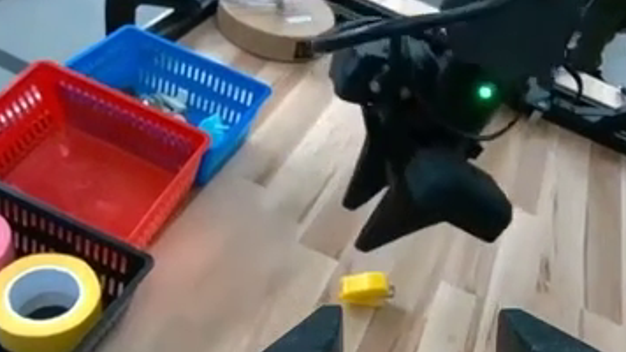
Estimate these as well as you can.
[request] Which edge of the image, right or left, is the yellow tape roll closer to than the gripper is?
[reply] left
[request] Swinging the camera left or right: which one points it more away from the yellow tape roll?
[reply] right
